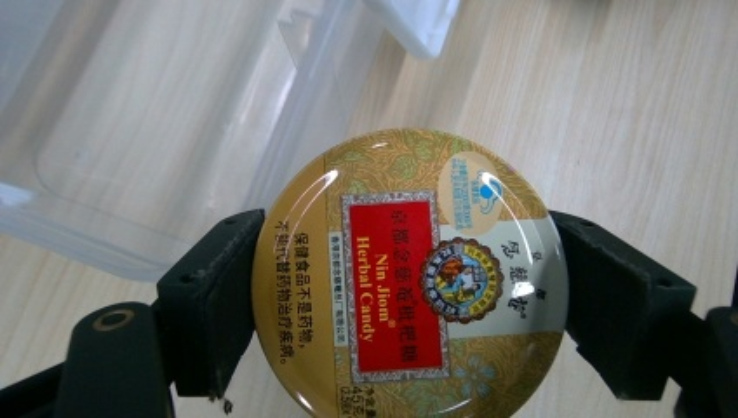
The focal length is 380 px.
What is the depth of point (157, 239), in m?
0.219
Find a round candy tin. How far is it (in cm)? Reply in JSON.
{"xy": [411, 291], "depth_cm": 7.9}
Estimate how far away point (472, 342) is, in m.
0.078
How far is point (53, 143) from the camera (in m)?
0.232
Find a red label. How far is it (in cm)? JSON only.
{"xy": [397, 331], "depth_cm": 7.8}
